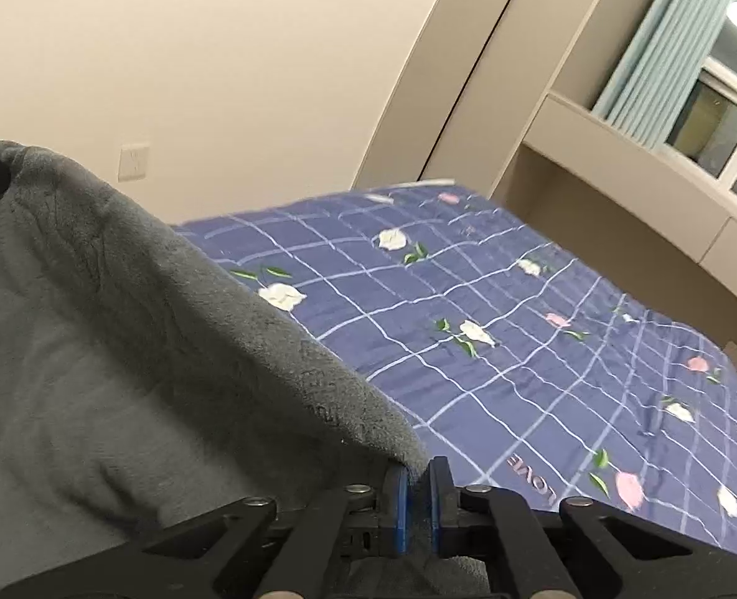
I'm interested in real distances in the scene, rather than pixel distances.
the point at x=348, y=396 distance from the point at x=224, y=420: 0.2 ft
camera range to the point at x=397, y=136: 5.5 ft
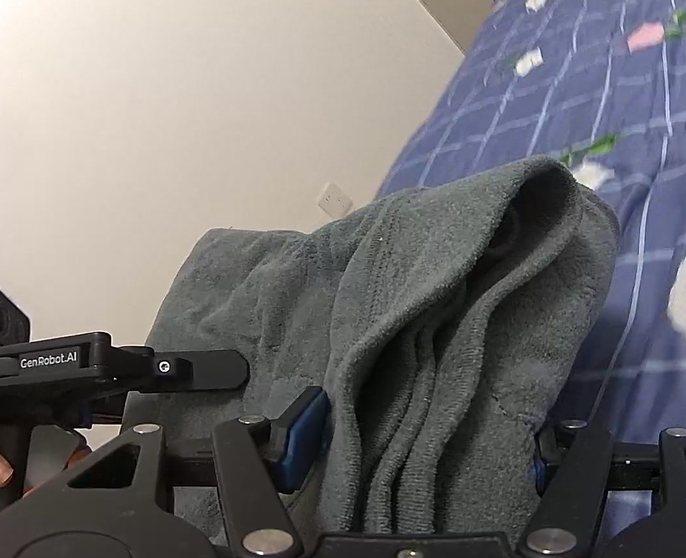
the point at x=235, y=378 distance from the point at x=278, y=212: 3.6 ft
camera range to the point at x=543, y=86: 1.4 ft
